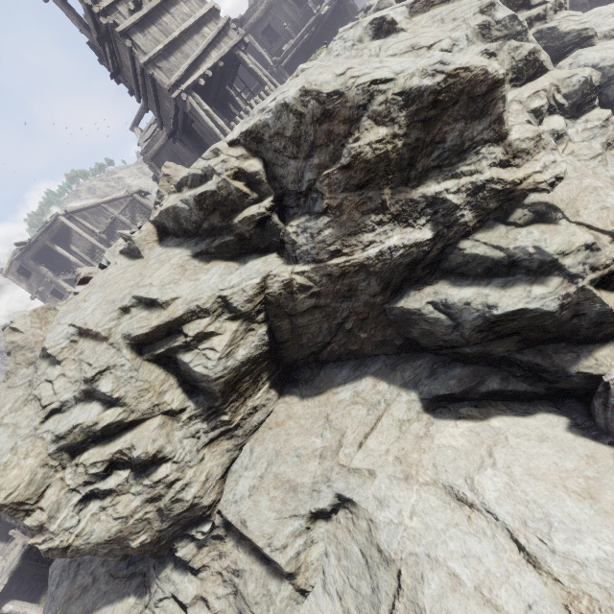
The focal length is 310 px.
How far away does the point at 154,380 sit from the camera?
16.2 feet

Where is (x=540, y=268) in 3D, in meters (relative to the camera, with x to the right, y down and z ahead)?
(2.91, -0.48, 3.82)

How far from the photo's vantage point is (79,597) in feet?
19.5

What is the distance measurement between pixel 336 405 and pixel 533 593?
313cm

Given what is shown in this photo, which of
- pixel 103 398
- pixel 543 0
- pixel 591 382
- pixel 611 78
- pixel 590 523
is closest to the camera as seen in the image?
pixel 590 523

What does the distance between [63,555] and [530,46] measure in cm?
1117

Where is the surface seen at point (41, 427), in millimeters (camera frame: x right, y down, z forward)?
(-4243, 1926, 4910)

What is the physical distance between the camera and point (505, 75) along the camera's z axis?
3732 mm

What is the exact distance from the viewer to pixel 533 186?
13.1ft

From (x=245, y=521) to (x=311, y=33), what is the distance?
68.4 feet

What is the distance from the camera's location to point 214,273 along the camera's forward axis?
513 centimetres

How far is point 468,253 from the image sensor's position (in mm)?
4223

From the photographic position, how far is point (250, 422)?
5.49 meters

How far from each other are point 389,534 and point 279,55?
816 inches

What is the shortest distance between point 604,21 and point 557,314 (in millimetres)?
9183

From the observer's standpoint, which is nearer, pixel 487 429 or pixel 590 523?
pixel 590 523

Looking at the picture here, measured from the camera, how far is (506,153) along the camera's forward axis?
13.3 ft

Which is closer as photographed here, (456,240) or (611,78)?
(456,240)

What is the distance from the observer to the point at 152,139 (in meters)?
20.2

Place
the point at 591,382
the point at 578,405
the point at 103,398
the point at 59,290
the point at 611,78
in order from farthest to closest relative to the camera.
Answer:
1. the point at 59,290
2. the point at 611,78
3. the point at 103,398
4. the point at 578,405
5. the point at 591,382

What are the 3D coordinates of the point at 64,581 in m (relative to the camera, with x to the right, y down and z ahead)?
(-4.99, 5.66, 6.32)

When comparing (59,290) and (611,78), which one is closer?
(611,78)

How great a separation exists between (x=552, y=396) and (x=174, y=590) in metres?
6.95
